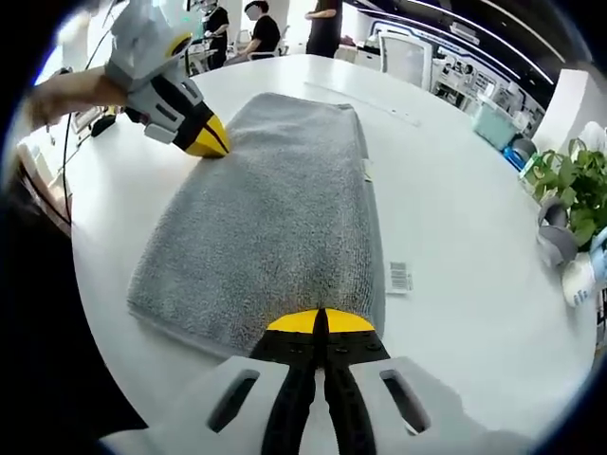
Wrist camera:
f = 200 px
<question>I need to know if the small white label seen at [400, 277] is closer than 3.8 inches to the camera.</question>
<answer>no</answer>
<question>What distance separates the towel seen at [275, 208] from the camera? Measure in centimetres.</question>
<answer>Close to 16 centimetres.</answer>
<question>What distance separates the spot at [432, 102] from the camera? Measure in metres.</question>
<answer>Its depth is about 0.54 metres.</answer>
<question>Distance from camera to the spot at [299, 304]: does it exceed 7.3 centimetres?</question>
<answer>yes</answer>
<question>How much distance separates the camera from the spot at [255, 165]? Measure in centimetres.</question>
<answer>Its depth is about 19 centimetres.</answer>
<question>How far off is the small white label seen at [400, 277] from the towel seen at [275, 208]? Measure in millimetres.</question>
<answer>114 millimetres</answer>
